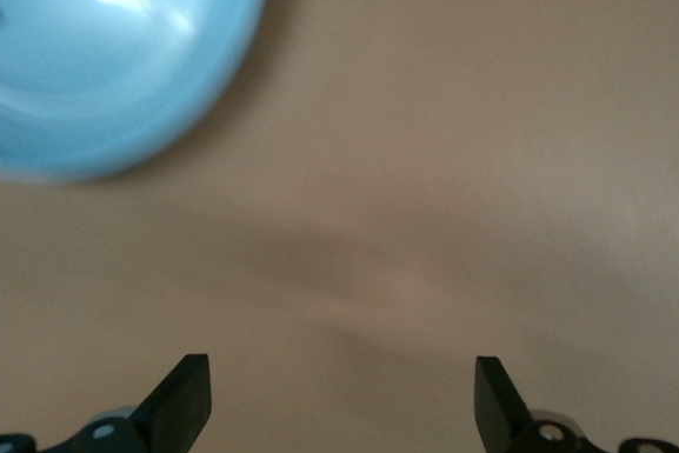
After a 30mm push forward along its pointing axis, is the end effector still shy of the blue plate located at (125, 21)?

Yes.

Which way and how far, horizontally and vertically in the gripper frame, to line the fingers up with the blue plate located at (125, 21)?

It's 99mm to the left and 142mm up.

